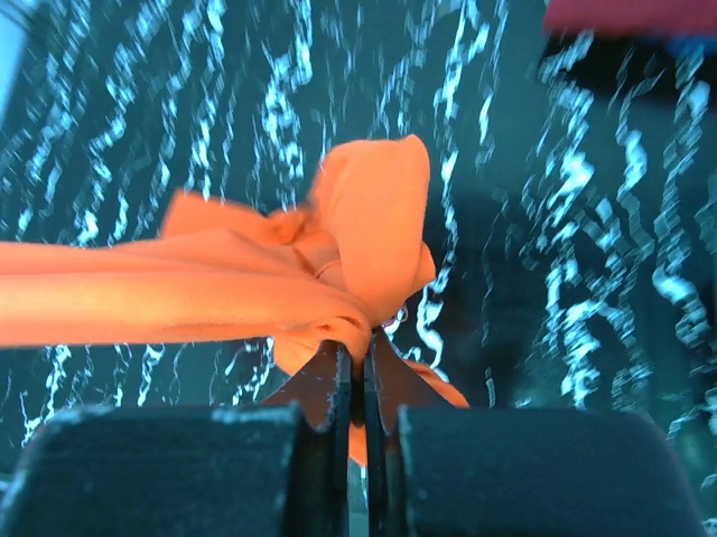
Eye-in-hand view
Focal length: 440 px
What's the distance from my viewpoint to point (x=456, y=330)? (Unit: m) 0.430
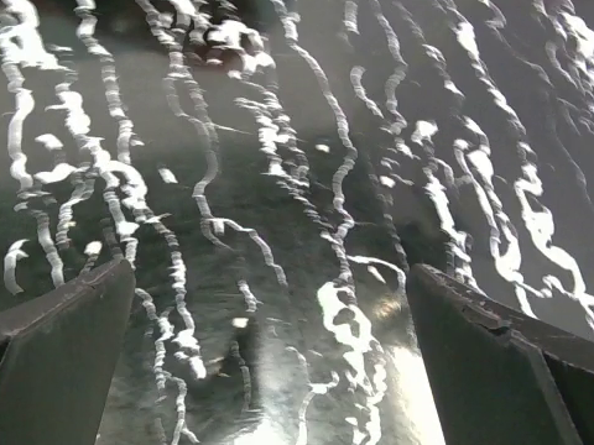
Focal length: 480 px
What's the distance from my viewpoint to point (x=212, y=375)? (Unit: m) 0.255
